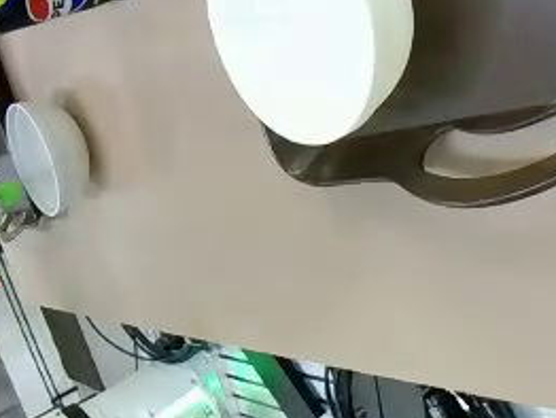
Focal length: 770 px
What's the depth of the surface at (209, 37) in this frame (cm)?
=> Its depth is about 48.9 cm.
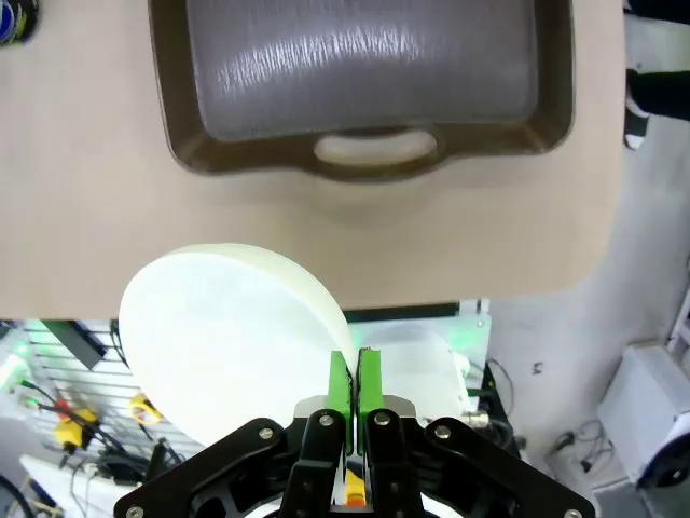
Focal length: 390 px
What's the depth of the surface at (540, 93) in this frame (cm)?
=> Its depth is about 24.6 cm.
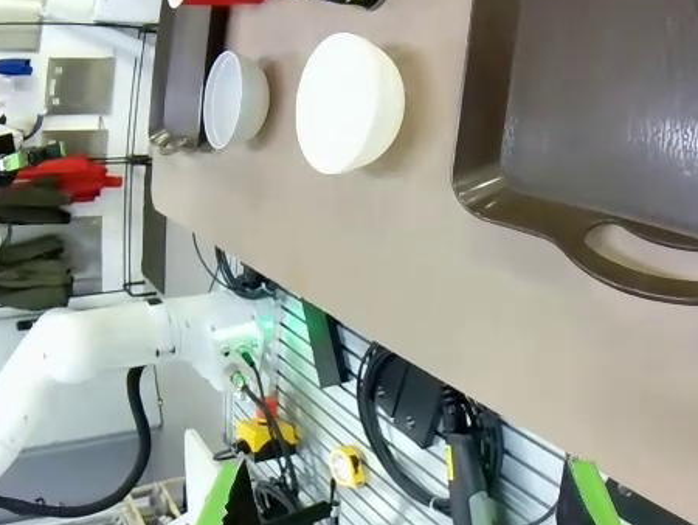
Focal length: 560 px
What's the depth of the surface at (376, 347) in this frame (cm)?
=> Its depth is about 70.1 cm.
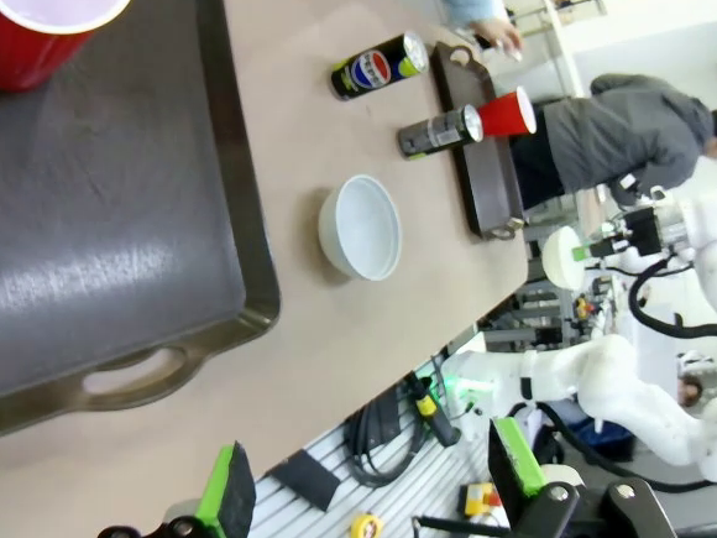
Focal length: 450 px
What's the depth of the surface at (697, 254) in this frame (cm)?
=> Its depth is about 61.6 cm.
